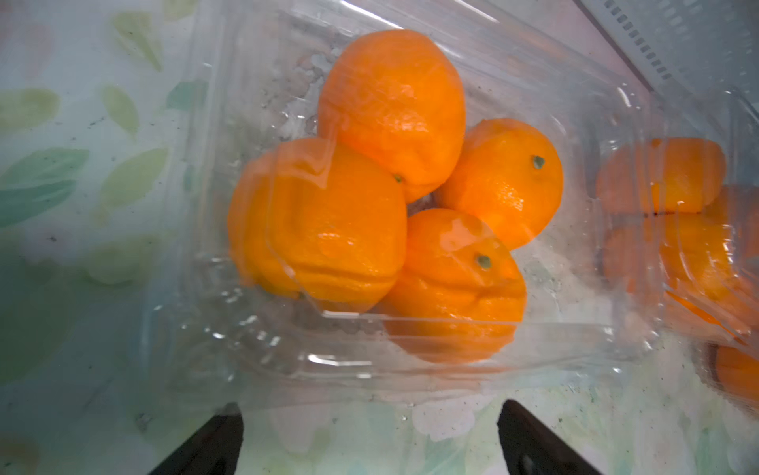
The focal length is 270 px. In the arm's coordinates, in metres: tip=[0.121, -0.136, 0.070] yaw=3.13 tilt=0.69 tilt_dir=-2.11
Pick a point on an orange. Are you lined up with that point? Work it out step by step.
Orange: at (391, 99)
Going straight down, the gripper lands at: (329, 360)
Gap right in the image: about 0.012 m
Gap up in the image: about 0.114 m
Image right, in the arm's axes = (cos(yaw), sin(yaw)) = (cos(3.13), sin(3.13)) = (-1.000, 0.012)
Image up, in the arm's axes = (-sin(yaw), cos(yaw)) = (-0.012, -1.000)
Move = gap right * image right + gap up * image up = 0.012 * (-1.000, 0.012) + 0.114 * (-0.012, -1.000) = (-0.013, -0.114) m
New position = tip + move = (0.121, -0.136) + (-0.013, -0.114) = (0.108, -0.250) m
Length of the move = sqrt((-0.013)^2 + (-0.114)^2) = 0.115 m
Lined up (within 0.02 m)? 0.115 >= 0.02, so no
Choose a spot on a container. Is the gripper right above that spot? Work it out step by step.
Container: at (267, 104)
Going straight down, the gripper lands at: (329, 360)
Gap right in the image: about -0.039 m
Gap up in the image: about 0.139 m
Image right, in the arm's axes = (cos(yaw), sin(yaw)) = (cos(3.13), sin(3.13)) = (-1.000, 0.012)
Image up, in the arm's axes = (-sin(yaw), cos(yaw)) = (-0.012, -1.000)
Move = gap right * image right + gap up * image up = -0.039 * (-1.000, 0.012) + 0.139 * (-0.012, -1.000) = (0.037, -0.139) m
New position = tip + move = (0.121, -0.136) + (0.037, -0.139) = (0.158, -0.275) m
Length of the move = sqrt(0.037^2 + (-0.139)^2) = 0.144 m
Lined up (within 0.02 m)? 0.144 >= 0.02, so no
